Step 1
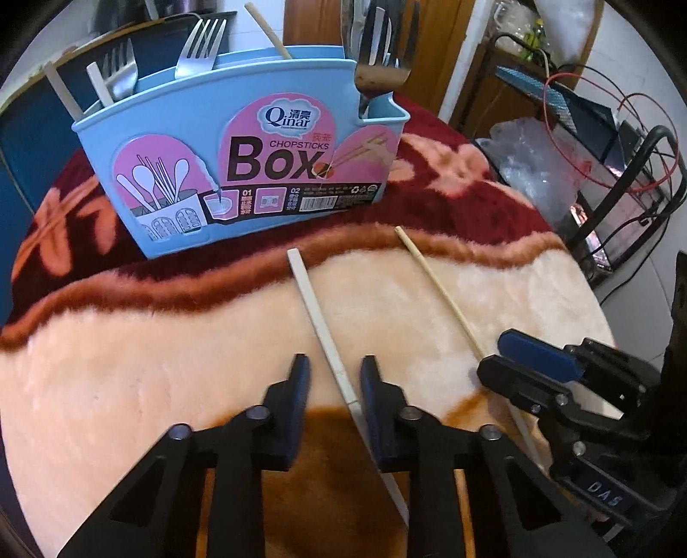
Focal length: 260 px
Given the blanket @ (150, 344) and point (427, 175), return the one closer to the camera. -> The blanket @ (150, 344).
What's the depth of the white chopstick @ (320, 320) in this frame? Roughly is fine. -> 13 cm.
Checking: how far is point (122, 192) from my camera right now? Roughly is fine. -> 10 cm.
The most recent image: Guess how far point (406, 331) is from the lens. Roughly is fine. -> 14 cm.
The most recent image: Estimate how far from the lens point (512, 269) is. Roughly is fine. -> 17 cm.
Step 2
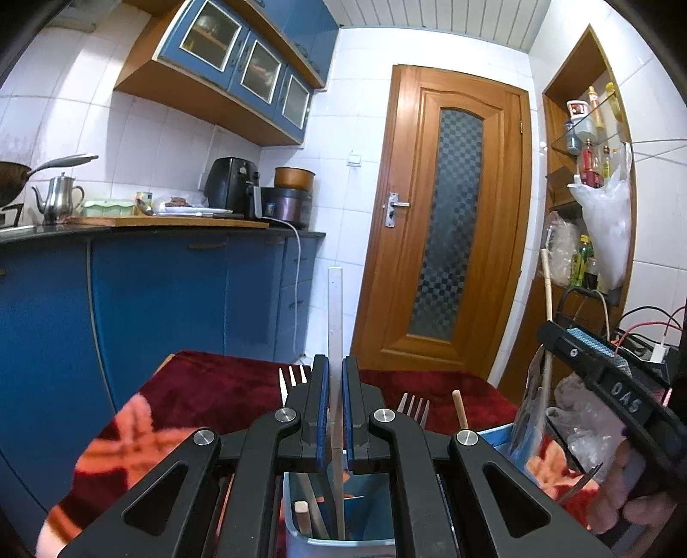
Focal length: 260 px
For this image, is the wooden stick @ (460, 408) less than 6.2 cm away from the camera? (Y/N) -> N.
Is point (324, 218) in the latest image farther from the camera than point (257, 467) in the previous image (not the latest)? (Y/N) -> Y.
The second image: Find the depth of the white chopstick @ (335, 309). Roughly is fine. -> 12 cm.
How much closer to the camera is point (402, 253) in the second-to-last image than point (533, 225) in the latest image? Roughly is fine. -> 95 cm.
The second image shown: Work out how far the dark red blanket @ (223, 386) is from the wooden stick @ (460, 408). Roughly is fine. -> 29 cm.
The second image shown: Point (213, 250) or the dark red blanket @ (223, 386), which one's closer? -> The dark red blanket @ (223, 386).
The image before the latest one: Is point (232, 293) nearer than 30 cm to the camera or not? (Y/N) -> Y.
